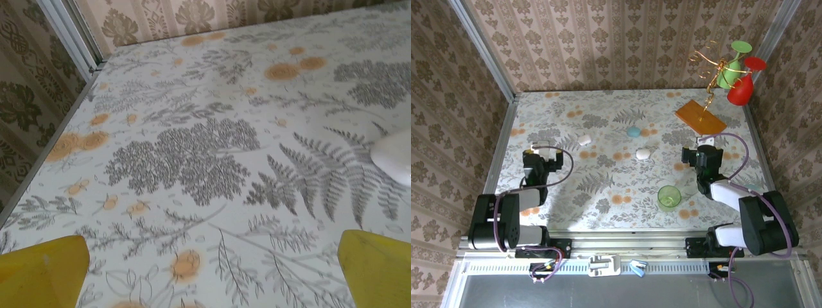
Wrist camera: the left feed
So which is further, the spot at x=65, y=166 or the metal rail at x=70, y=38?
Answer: the metal rail at x=70, y=38
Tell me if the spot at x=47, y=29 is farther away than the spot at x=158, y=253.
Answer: yes
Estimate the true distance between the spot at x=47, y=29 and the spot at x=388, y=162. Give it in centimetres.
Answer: ~50.5 cm
